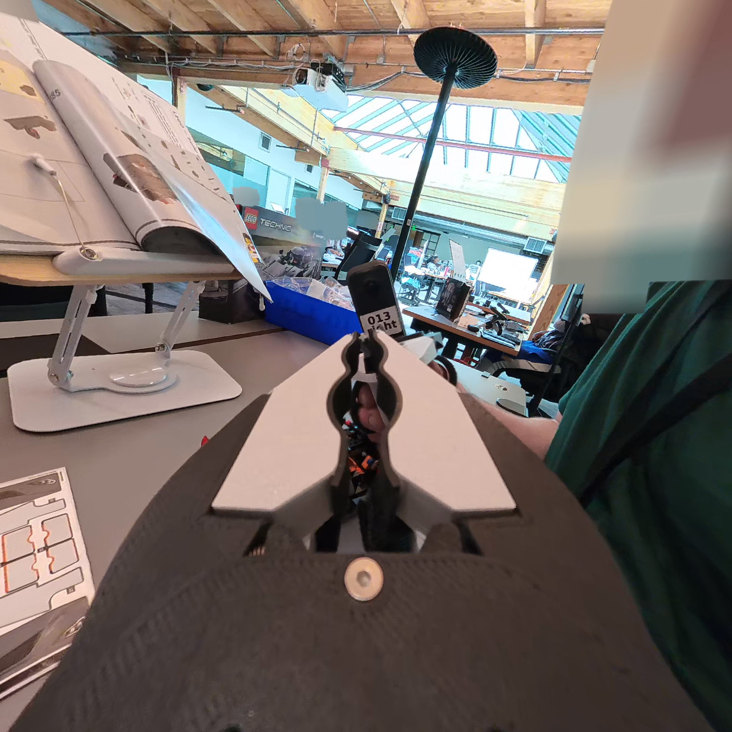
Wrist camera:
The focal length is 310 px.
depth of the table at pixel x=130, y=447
roughly 30.8 cm
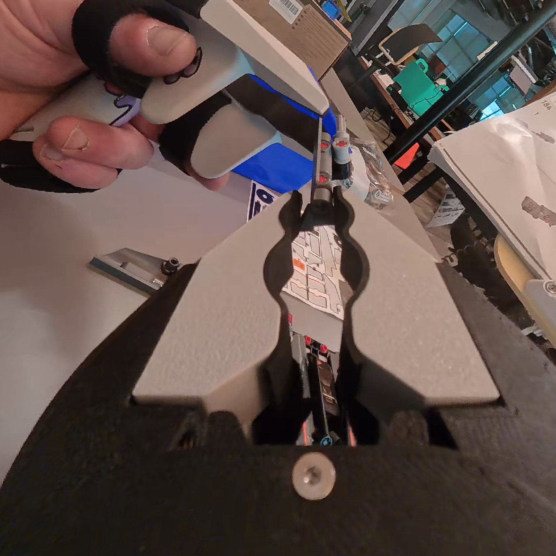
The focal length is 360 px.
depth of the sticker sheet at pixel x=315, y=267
roughly 41.1 cm
